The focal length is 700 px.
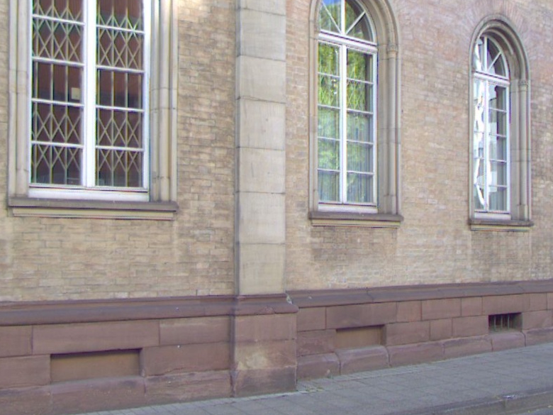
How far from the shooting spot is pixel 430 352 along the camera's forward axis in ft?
29.6

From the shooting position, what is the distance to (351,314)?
26.9ft

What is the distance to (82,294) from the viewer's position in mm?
6142

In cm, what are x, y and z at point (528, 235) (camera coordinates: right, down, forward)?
(383, 42, 1084)

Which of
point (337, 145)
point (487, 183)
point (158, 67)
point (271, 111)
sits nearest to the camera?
point (158, 67)

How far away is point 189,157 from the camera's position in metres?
6.72

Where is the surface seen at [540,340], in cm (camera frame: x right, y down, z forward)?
(385, 187, 1036)

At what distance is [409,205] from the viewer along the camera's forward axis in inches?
357

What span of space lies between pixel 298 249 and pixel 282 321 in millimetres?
1040

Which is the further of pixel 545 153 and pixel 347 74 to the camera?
pixel 545 153

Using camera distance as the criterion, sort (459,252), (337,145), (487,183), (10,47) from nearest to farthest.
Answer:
(10,47)
(337,145)
(459,252)
(487,183)

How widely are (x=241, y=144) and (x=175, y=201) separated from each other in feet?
2.85

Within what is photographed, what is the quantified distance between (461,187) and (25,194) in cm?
609

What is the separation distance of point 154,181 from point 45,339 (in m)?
1.71

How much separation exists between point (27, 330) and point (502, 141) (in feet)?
25.5

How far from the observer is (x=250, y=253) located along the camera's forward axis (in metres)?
6.95

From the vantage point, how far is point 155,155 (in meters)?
6.59

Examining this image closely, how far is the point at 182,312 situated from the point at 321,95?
3.52 m

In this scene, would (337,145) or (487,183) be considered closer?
(337,145)

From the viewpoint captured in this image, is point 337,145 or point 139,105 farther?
point 337,145

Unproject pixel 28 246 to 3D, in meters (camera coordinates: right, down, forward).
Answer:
(-2.13, 0.32, 5.90)

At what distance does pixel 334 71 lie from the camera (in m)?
8.59

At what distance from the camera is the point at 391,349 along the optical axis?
856cm
